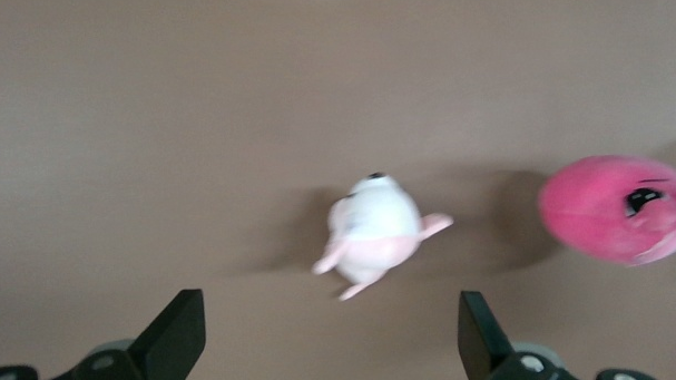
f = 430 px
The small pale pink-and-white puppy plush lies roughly 0.321 m from the fingertips.
